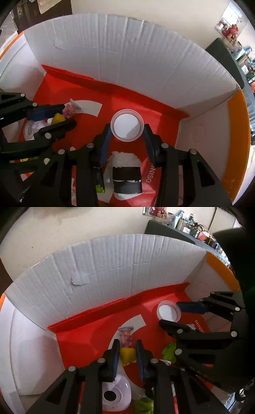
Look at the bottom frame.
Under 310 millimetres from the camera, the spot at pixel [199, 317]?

yes

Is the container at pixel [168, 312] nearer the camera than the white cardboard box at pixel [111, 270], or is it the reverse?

the white cardboard box

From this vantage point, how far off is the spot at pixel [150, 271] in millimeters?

115 millimetres

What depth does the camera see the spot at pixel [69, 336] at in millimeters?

126 millimetres

